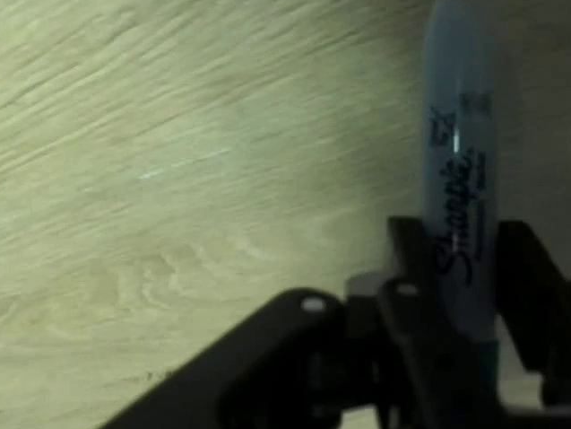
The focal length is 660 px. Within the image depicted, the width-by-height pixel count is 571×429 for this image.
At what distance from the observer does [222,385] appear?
0.324 feet

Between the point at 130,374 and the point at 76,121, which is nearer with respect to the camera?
the point at 76,121

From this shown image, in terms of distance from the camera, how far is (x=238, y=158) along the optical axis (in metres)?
0.270

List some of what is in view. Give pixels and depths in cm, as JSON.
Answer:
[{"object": "green marker", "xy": [460, 138], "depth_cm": 15.6}]

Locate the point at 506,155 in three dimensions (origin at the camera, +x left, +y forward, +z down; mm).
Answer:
(-88, 258, -24)

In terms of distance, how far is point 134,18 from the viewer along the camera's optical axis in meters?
0.241

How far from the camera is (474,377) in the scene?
3.65 inches

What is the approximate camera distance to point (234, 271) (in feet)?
0.992

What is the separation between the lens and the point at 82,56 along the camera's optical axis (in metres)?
0.252

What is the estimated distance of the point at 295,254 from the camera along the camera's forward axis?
11.57 inches

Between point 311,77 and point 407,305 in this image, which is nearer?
point 407,305

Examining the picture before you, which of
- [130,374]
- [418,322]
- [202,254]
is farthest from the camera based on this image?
[130,374]

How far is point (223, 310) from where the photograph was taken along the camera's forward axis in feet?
1.036

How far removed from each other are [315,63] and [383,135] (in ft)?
0.129

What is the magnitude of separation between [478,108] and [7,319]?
261 mm

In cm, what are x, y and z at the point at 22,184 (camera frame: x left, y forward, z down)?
(11.0, 28.6, -1.3)

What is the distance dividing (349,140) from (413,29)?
0.166ft

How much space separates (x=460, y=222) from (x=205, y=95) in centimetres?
13.3
